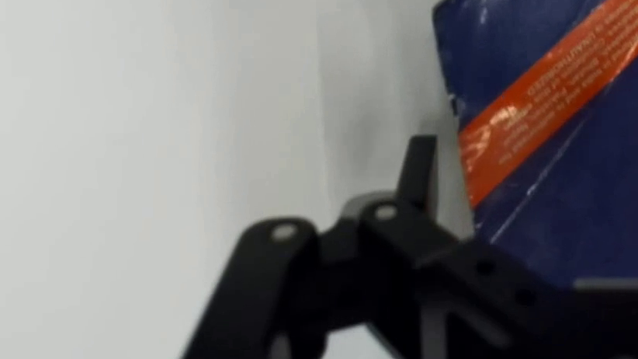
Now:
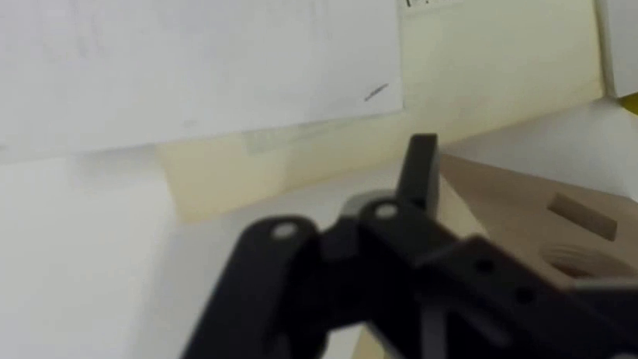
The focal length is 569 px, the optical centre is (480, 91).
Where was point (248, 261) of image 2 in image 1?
on the gripper
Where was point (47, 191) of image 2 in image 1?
out of view
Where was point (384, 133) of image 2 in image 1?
out of view
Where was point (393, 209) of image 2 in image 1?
on the gripper
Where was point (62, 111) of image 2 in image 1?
out of view
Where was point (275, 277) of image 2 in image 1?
on the gripper
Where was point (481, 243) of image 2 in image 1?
on the gripper
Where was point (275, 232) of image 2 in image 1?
on the gripper
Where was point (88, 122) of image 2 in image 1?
out of view
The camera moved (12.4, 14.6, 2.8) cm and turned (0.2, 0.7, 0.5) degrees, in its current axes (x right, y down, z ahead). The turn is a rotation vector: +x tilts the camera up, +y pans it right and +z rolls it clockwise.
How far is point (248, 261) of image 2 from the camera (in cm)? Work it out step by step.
In image 1: it moves with the camera, so can't triangulate
Depth by eye ≈ 9.9 cm
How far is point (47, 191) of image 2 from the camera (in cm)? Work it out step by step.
In image 1: out of view, so can't triangulate
Depth by eye ≈ 22.8 cm
